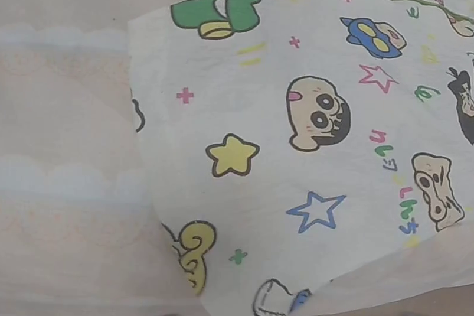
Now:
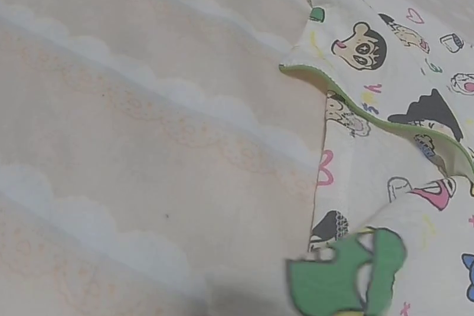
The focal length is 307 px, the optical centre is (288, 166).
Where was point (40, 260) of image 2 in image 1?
[36, 63]
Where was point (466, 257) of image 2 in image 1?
[343, 19]
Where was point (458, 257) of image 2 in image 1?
[337, 19]
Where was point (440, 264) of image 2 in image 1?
[319, 21]
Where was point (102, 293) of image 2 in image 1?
[82, 65]
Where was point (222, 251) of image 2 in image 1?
[154, 28]
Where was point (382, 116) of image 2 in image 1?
out of view
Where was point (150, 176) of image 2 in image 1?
[97, 4]
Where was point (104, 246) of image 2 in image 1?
[77, 43]
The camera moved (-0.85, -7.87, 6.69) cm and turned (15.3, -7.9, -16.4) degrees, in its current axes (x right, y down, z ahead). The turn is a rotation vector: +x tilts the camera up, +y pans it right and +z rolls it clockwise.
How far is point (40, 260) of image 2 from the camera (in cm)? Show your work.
Same point in image 1: (36, 63)
Lens distortion: too large to triangulate
Estimated depth ≈ 8.5 cm
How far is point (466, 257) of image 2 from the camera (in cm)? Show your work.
Same point in image 1: (343, 19)
Lens distortion: too large to triangulate
Estimated depth ≈ 14.6 cm
